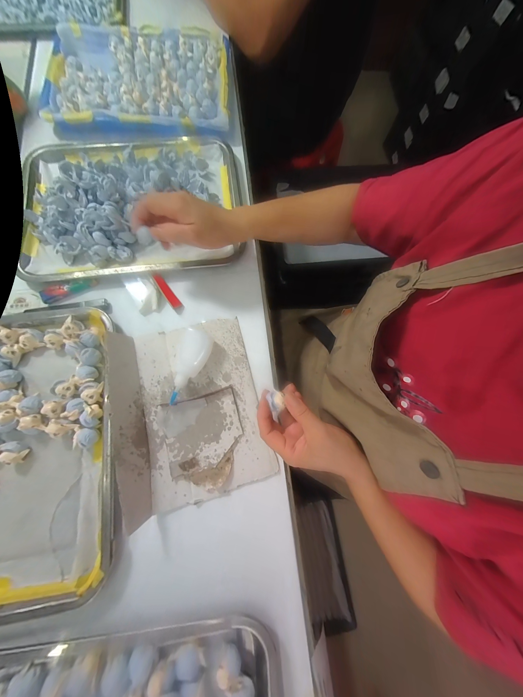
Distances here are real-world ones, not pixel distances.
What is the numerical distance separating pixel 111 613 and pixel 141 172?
583 mm

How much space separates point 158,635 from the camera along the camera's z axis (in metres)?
0.237

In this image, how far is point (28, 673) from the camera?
22.6 centimetres

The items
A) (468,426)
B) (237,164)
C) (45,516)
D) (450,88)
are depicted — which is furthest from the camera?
(450,88)

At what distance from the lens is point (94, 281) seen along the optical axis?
13.48 inches

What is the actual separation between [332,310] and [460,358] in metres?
0.307

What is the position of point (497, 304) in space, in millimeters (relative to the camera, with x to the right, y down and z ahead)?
(179, -34, 167)

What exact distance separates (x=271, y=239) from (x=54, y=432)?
0.389 metres

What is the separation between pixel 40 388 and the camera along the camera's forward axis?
12.02 inches

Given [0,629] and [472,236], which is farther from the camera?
[0,629]

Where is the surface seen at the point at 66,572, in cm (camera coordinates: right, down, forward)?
(-22.7, 26.1, 25.6)

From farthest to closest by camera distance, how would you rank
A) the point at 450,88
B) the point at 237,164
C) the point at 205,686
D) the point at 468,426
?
1. the point at 450,88
2. the point at 237,164
3. the point at 205,686
4. the point at 468,426

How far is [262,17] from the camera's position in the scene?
50.9 cm

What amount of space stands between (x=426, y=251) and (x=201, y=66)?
573 millimetres

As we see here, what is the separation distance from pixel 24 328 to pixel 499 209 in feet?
1.772

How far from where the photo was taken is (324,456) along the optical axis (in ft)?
0.789

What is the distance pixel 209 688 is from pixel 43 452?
0.322 meters

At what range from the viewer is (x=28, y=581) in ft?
0.833

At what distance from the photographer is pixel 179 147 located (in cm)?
39.2

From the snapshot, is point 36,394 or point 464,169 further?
point 36,394

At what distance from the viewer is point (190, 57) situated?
432mm

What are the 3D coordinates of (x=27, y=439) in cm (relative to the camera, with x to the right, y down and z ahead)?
(-30.7, 12.0, 28.9)

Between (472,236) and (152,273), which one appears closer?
(472,236)
